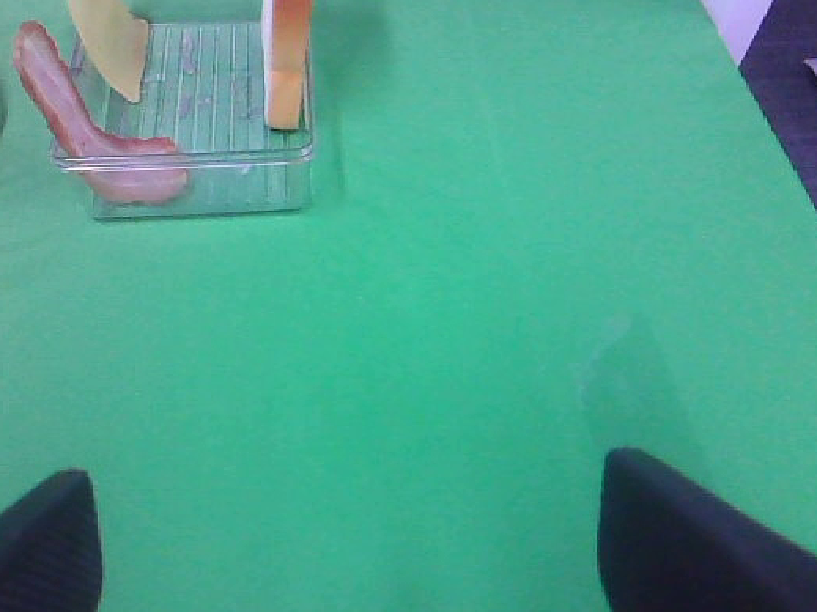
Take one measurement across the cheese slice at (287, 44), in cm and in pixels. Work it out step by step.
Physical size: about 2.4 cm
Edge pixels: (262, 42), (308, 46)
Apparent size = sqrt((308 - 262)^2 + (46 - 42)^2) = 46 px
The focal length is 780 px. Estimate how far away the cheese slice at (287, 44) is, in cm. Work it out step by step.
Depth = focal length * physical size / apparent size = 780 * 2.4 / 46 = 40.7 cm
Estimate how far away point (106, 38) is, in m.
0.471
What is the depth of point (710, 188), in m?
0.450
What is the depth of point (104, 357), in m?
0.387
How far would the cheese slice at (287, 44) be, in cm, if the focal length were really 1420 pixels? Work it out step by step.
Depth = focal length * physical size / apparent size = 1420 * 2.4 / 46 = 74.1 cm
